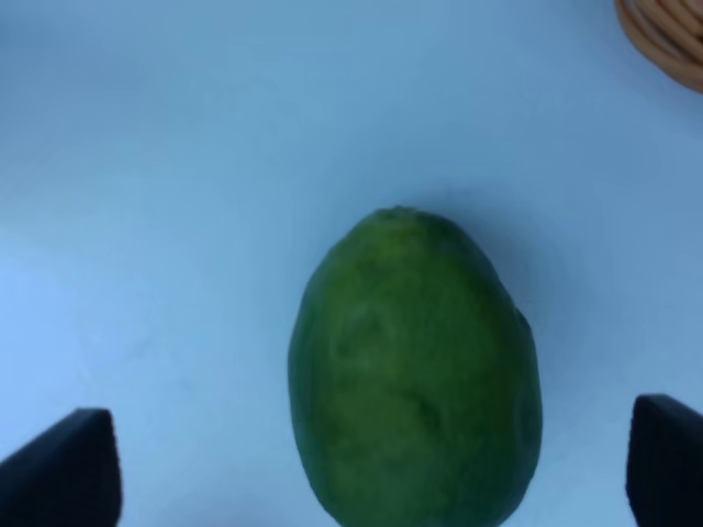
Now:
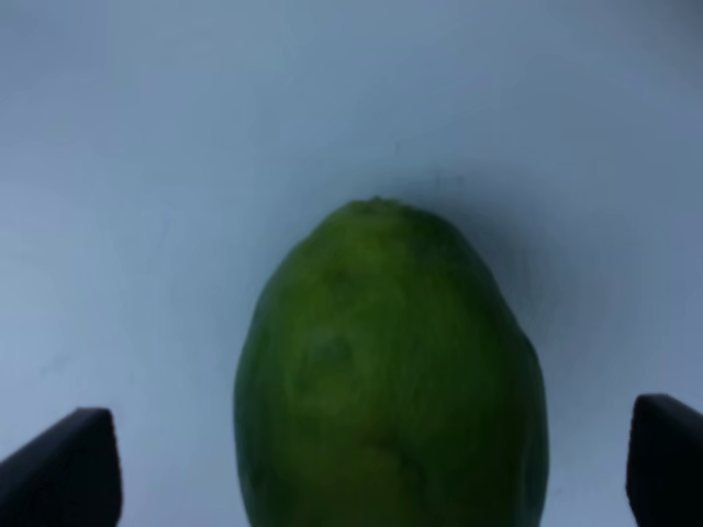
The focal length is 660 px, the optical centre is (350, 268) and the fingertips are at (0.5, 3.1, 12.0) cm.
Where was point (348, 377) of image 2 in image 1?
[377, 341]
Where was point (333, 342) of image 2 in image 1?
[365, 315]
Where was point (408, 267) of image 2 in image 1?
[422, 258]
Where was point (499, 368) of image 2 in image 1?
[493, 330]
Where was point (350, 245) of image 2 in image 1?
[377, 242]
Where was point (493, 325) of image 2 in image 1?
[489, 298]
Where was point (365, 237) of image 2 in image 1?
[388, 236]
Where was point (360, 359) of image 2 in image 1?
[386, 328]
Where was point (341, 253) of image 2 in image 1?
[370, 248]
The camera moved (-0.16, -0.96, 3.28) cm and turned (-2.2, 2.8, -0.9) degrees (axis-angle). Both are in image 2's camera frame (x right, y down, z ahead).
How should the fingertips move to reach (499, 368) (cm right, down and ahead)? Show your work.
In image 1: (493, 330)
Lens distortion: small
Corrected for the turn = (493, 330) rotated by (2.2, -2.8, 0.9) degrees = (458, 306)
Shift in y = 306 - 368 = -62 px
Pixels from centre = 306 - 268 = 38 px
Depth = (focal length * move down - pixels from centre * move ahead) / shift = (660 * (-0.96) - 38 * 3.28) / (-62) = (-633.6 - 124.64) / (-62) = -758.24 / (-62) = 12.2 cm
Right of the camera = (x - centre x) * depth / focal length = (499 - 350) * 12.2 / 660 = 2.8 cm
Down from the camera = (y - centre y) * depth / focal length = (368 - 268) * 12.2 / 660 = 1.8 cm
Offset = (right, down, depth) - fingertips = (2.8, 1.8, 12.2) - (0.5, 3.1, 12.0) = (2.3, -1.3, 0.2) cm
Between the fingers? maybe
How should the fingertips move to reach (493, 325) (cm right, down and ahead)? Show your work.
In image 1: (489, 298)
Lens distortion: small
Corrected for the turn = (489, 298) rotated by (2.2, -2.8, 0.9) degrees = (455, 274)
Shift in y = 274 - 325 = -51 px
Pixels from centre = 274 - 268 = 6 px
Depth = (focal length * move down - pixels from centre * move ahead) / shift = (660 * (-0.96) - 6 * 3.28) / (-51) = (-633.6 - 19.68) / (-51) = -653.28 / (-51) = 12.8 cm
Right of the camera = (x - centre x) * depth / focal length = (493 - 350) * 12.8 / 660 = 2.8 cm
Down from the camera = (y - centre y) * depth / focal length = (325 - 268) * 12.8 / 660 = 1.1 cm
Offset = (right, down, depth) - fingertips = (2.8, 1.1, 12.8) - (0.5, 3.1, 12.0) = (2.3, -2.0, 0.8) cm
Between the fingers? no
